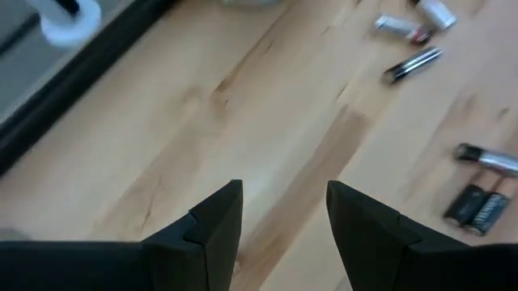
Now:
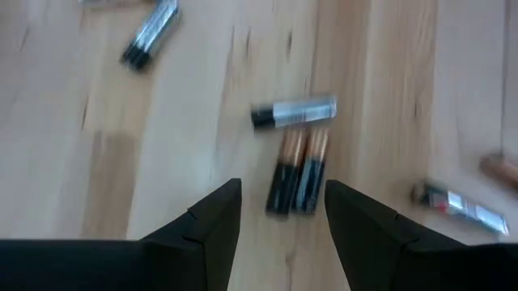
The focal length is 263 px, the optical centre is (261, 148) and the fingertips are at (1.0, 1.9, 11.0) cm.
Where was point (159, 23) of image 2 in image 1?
[422, 59]
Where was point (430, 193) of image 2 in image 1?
out of view
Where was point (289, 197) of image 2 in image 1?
[473, 213]
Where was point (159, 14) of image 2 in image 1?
[426, 54]
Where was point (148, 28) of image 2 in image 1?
[416, 60]
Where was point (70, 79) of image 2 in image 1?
[341, 67]
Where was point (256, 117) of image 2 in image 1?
[466, 153]
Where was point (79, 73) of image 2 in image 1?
[349, 66]
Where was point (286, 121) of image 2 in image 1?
[488, 165]
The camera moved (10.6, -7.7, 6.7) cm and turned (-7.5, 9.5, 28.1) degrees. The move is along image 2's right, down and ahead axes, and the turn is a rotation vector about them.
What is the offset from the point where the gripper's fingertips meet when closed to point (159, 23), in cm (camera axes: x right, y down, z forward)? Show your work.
In image 1: (422, 59)
Lens distortion: small
Without the rotation = (422, 59) rotated by (7.5, -9.5, -28.1) degrees = (310, -29)
Shift in x = 310 - 159 = 151 px
Pixels from centre = 310 - 261 = 49 px
Depth = (focal length * move right - pixels from centre * move ahead) / shift = (263 * 10.6 - 49 * 6.7) / 151 = (2787.8 - 328.3) / 151 = 2459.5 / 151 = 16.3 cm
Right of the camera: about -6.4 cm
Down from the camera: about -7.9 cm
From the fingertips = (right, down, depth) - fingertips = (-6.4, -7.9, 16.3) - (1.0, 1.9, 11.0) = (-7.4, -9.8, 5.3) cm
Between the fingers? no
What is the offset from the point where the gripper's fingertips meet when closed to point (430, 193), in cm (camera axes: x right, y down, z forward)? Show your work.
In image 1: out of view, so can't triangulate
Depth: about 15.2 cm
Right of the camera = (x - centre x) * depth / focal length = (430 - 261) * 15.2 / 263 = 9.8 cm
Down from the camera = (y - centre y) * depth / focal length = (193 - 148) * 15.2 / 263 = 2.6 cm
From the fingertips = (right, down, depth) - fingertips = (9.8, 2.6, 15.2) - (1.0, 1.9, 11.0) = (8.8, 0.7, 4.2) cm
Between the fingers? no
